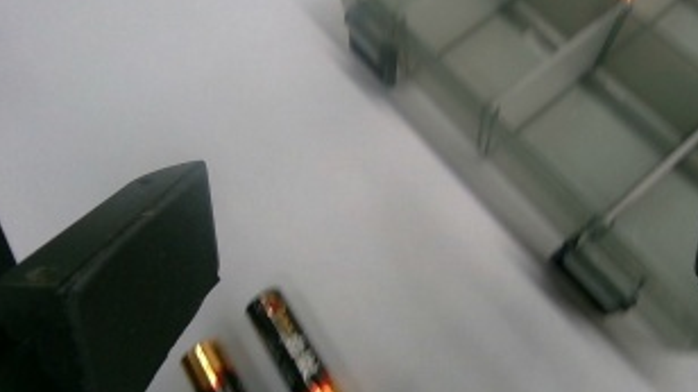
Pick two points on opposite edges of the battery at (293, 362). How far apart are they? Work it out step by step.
Real size ~ 1.3 cm
Edge pixels: (279, 371), (314, 350)
Size in the image = sqrt((314 - 279)**2 + (371 - 350)**2) = 41 px
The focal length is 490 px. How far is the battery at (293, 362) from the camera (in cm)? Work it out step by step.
Depth = focal length * real size / size in the image = 490 * 1.3 / 41 = 15.5 cm
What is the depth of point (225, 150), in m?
0.21
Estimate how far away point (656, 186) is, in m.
0.18
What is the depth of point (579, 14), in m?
0.19
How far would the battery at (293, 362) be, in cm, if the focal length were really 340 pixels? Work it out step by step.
Depth = focal length * real size / size in the image = 340 * 1.3 / 41 = 10.8 cm
